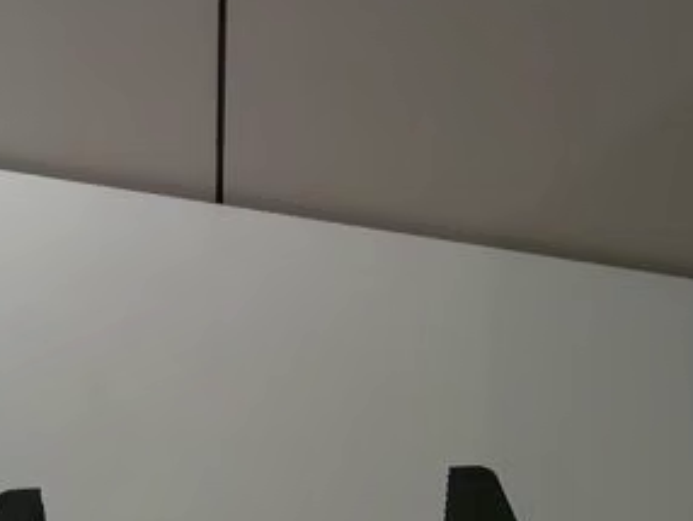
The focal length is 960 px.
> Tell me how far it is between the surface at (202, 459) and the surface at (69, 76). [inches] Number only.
9.8
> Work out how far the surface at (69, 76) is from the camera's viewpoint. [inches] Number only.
20.8
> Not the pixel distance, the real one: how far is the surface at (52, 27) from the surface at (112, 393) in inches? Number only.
8.6
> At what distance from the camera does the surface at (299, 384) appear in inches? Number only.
17.4
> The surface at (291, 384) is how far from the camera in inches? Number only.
17.4
